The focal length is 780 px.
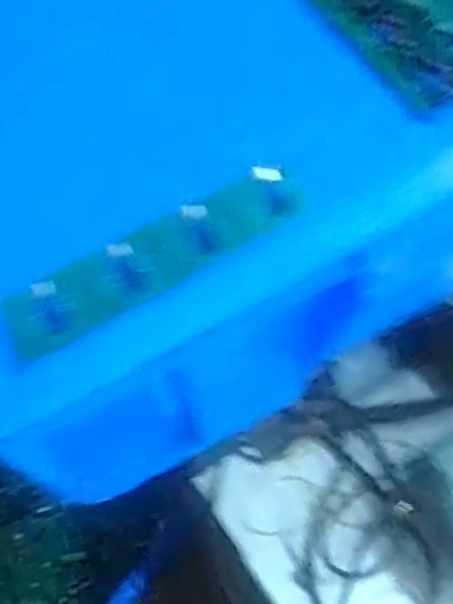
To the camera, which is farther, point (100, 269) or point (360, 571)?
point (360, 571)

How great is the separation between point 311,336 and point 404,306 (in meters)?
0.074

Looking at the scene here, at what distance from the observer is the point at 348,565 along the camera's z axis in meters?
0.564

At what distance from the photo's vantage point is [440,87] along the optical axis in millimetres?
506

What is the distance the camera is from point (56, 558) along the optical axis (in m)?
0.842

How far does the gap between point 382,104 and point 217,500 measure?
319 mm

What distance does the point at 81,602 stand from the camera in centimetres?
84.0

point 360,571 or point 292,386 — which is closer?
point 360,571

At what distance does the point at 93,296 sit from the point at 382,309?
249 millimetres

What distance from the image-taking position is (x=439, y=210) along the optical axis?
1.822ft

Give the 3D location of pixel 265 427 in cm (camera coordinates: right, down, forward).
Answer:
(3.2, 10.3, 63.5)

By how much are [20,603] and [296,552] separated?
38.5 cm

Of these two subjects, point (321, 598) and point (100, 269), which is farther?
point (321, 598)

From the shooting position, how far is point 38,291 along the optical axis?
0.433m

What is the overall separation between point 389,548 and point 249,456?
131mm

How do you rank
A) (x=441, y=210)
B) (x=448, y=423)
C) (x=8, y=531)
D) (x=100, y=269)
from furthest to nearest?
(x=8, y=531) → (x=448, y=423) → (x=441, y=210) → (x=100, y=269)

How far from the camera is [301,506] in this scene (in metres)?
0.613

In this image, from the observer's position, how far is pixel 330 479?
616mm

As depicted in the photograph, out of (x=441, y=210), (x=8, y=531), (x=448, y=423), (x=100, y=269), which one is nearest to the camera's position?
(x=100, y=269)

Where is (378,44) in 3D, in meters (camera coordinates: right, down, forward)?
(0.096, -0.163, 0.523)

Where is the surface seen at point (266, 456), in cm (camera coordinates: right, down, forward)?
(3.3, 12.8, 63.4)

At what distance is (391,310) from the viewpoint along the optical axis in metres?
0.598

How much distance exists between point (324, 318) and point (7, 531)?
45.0 centimetres
